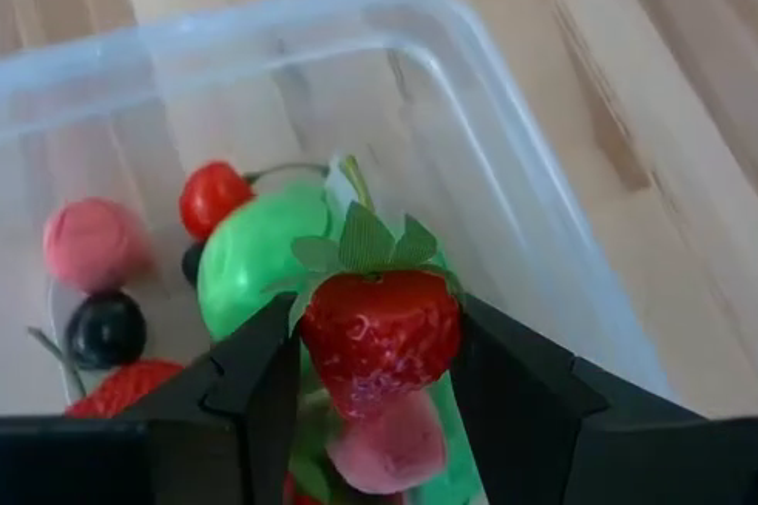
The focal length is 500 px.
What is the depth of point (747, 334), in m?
0.191
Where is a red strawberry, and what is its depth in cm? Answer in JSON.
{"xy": [133, 382], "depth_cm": 13.2}
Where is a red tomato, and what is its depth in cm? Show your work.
Pixel: (218, 193)
Edges: (182, 220), (237, 173)
Apparent size = sqrt((237 - 182)**2 + (220 - 173)**2) = 72 px
Actual size ~ 2.3 cm
Distance = focal length * actual size / apparent size = 500 * 2.3 / 72 = 16.0 cm
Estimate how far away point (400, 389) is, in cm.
9.2
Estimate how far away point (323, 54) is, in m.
0.198
